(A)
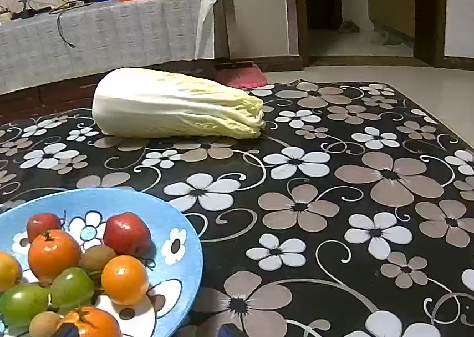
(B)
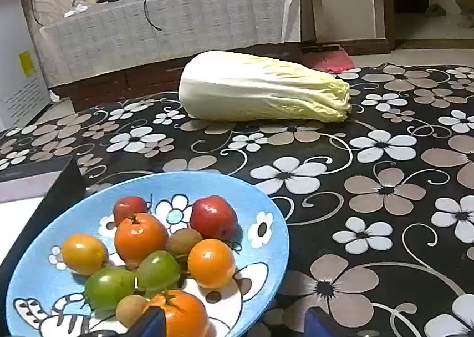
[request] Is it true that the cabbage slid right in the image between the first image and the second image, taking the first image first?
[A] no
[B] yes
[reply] B
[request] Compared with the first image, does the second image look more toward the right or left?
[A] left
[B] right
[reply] A
